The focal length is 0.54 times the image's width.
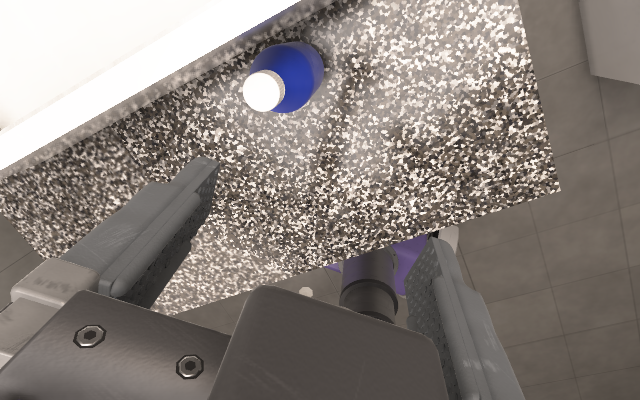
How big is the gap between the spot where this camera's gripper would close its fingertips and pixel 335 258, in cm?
42.5

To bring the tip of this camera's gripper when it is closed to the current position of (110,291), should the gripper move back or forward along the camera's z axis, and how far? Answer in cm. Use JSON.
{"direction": "back", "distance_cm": 7.4}

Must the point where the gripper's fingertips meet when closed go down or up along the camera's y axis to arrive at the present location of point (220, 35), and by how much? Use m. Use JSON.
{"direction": "up", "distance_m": 0.122}

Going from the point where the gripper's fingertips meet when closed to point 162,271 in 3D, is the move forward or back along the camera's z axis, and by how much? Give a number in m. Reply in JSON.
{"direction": "back", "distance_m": 0.039}

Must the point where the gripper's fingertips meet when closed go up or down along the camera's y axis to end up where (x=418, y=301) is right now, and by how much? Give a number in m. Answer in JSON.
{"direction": "down", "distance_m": 0.030}

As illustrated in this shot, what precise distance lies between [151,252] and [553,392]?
92.49 inches

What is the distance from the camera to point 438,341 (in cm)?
11.9

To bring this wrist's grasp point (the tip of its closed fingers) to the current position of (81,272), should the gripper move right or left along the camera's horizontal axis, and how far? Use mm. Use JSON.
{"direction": "left", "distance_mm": 53}

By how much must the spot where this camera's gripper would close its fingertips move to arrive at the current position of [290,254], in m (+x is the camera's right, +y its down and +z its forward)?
(-0.047, 0.078, 0.422)

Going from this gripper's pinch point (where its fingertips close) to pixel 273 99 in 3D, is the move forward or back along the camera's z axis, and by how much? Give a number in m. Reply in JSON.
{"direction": "forward", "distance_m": 0.136}

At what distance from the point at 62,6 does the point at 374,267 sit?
865 mm

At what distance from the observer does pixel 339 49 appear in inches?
17.24

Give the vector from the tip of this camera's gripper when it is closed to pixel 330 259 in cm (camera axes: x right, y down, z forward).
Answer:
(1.8, 8.6, 41.7)

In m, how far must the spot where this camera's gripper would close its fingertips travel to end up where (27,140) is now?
0.280

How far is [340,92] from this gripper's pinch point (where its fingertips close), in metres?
0.339

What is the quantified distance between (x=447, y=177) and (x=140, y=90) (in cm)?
39.0

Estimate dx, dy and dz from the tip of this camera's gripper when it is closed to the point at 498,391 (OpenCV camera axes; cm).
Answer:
(4.8, 3.9, -6.5)

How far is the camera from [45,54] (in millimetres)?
453

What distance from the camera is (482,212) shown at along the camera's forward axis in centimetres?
50.9

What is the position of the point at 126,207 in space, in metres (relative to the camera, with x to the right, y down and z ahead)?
(-0.058, 0.002, 0.105)
